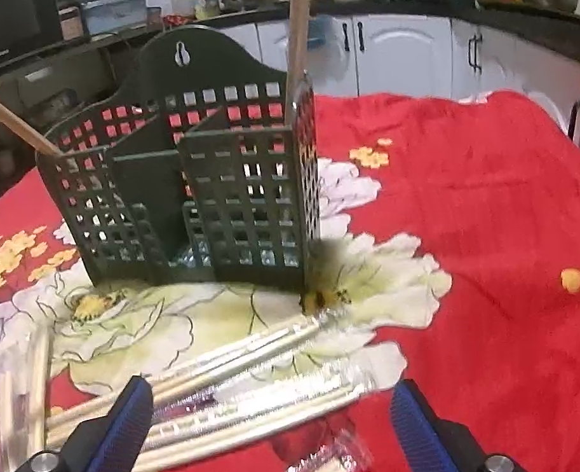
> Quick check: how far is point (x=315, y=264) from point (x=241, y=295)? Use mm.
56 millimetres
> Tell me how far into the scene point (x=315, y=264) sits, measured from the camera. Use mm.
258 millimetres
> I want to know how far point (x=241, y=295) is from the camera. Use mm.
229 millimetres
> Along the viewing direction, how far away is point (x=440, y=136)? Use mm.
411 millimetres
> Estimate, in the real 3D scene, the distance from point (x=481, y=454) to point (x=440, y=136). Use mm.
397 millimetres
